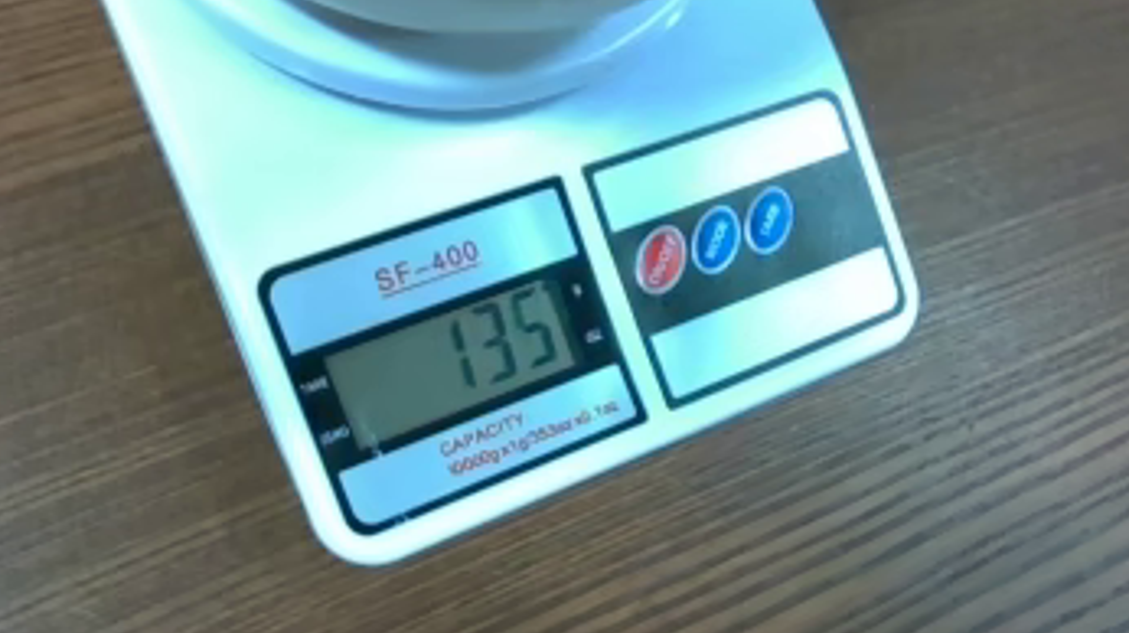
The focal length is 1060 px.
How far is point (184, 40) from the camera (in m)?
0.205
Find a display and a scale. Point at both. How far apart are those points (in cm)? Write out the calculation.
Display: at (481, 350), depth: about 21.8 cm
Scale: at (553, 246), depth: about 22.4 cm
Gap in the image plane: about 2.7 cm
Depth gap = 22.4 - 21.8 = 0.6 cm
Straight-line distance = sqrt(gap in the image plane^2 + depth gap^2) = sqrt(2.7^2 + 0.6^2) = 2.8 cm
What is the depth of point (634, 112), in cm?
23.1
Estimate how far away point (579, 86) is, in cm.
22.6
